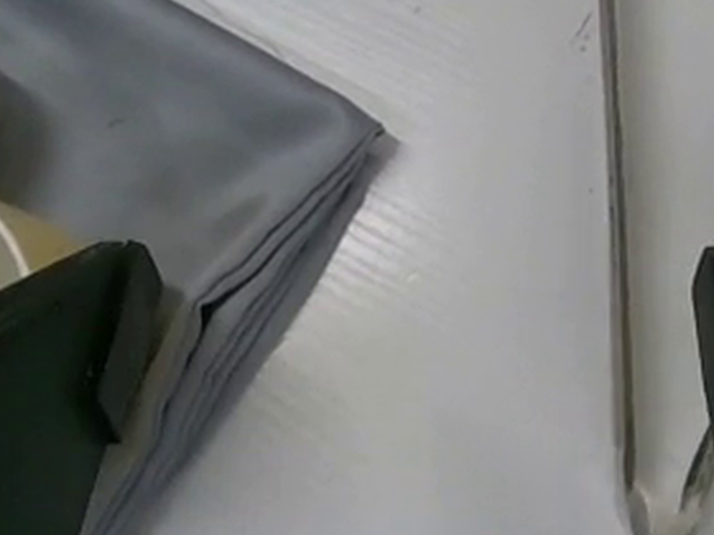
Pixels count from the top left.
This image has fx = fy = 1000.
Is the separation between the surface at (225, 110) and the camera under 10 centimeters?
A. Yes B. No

B

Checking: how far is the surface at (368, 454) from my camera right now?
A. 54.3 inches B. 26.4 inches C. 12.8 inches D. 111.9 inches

C

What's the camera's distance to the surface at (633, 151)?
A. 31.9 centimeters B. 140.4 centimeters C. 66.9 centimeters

A

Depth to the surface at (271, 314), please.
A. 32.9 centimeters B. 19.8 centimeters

A

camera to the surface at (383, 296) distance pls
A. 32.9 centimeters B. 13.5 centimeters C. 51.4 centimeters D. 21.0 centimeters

A

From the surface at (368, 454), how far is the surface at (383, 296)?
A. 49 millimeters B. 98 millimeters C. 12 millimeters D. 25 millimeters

A

